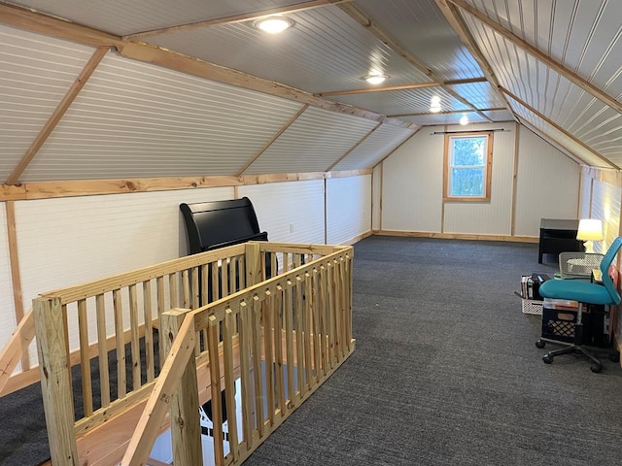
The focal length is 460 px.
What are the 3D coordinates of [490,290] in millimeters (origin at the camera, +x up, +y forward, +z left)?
(-685, 5445, -2125)

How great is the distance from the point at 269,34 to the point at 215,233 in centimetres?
227

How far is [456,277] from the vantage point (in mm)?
6113

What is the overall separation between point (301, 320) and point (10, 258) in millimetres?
2029

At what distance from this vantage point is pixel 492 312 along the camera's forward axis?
467cm

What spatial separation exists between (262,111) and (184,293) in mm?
1903

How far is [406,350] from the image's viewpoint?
3732 millimetres

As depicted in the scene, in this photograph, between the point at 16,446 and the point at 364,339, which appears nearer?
the point at 16,446

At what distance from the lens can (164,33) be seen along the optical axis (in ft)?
8.40

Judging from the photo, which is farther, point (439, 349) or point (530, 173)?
point (530, 173)

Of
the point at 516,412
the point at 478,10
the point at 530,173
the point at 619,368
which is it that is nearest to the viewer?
the point at 478,10

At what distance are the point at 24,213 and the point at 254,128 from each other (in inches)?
83.6

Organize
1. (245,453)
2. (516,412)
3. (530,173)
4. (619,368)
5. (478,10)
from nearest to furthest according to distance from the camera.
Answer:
(478,10) → (245,453) → (516,412) → (619,368) → (530,173)

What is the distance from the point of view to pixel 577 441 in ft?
8.15

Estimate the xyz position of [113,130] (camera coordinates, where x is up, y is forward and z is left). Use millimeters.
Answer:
(723, 3240, 1395)

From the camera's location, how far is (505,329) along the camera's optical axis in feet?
13.8

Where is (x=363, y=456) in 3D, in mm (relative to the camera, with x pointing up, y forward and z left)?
(-1156, 2371, -273)

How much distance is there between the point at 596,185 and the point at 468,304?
8.65 feet

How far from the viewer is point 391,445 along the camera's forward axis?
247 cm

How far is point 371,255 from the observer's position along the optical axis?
7602mm

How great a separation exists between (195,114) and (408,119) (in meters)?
4.60

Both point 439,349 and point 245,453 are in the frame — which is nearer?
point 245,453

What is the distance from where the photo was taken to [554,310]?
3.78m
